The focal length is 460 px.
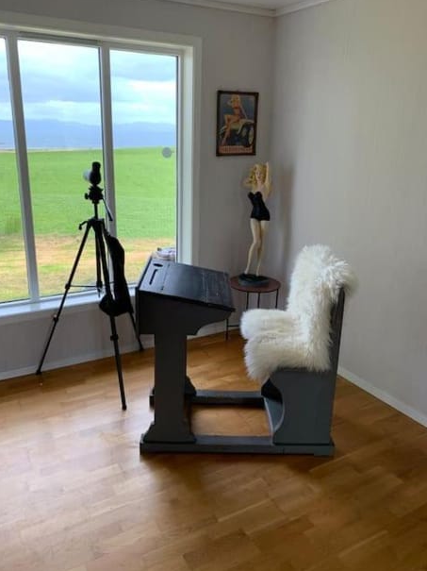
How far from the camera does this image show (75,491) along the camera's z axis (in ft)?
6.95

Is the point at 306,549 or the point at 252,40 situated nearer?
the point at 306,549

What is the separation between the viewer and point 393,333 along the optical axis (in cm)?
282

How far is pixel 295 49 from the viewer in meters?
3.28

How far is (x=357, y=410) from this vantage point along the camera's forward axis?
283 cm

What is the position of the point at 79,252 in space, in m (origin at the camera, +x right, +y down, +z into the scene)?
(-0.84, -0.21, 2.91)

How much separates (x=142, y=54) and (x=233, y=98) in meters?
0.71

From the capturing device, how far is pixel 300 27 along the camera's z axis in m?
3.21

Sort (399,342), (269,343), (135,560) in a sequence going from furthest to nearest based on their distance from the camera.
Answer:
1. (399,342)
2. (269,343)
3. (135,560)

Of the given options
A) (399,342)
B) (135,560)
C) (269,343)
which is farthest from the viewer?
(399,342)

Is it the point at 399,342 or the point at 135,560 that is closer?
the point at 135,560

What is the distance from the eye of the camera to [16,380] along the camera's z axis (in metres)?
3.04

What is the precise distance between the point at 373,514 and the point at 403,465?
416mm

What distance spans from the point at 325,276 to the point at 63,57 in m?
2.15

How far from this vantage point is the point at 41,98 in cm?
290

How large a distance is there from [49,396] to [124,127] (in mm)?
1860

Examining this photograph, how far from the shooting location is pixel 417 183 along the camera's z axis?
2.56 m

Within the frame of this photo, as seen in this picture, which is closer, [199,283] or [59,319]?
[199,283]

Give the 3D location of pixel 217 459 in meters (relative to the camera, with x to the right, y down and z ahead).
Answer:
(0.02, 0.88, 2.38)

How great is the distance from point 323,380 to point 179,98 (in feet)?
7.40

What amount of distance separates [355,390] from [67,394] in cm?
186

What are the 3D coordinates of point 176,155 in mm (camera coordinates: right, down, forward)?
(-276, -977, 3471)

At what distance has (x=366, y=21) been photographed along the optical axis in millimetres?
2717
